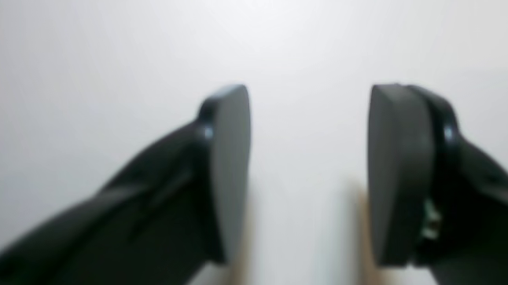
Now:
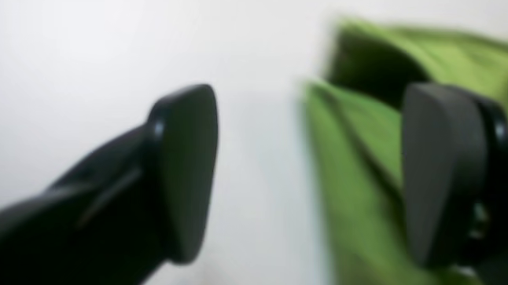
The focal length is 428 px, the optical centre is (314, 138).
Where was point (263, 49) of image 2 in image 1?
out of view
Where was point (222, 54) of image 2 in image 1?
out of view
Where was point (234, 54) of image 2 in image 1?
out of view
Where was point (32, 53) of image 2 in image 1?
out of view
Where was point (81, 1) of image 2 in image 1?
out of view
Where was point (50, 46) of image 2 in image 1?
out of view
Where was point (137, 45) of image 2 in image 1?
out of view
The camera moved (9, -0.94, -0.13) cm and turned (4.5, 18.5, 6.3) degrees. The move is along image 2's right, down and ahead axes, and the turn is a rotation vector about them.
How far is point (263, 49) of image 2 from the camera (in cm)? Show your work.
Match in image 1: out of view, so can't triangulate
Depth ≈ 21.0 cm
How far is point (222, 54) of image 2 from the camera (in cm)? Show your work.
Match in image 1: out of view, so can't triangulate
Depth ≈ 20.1 cm
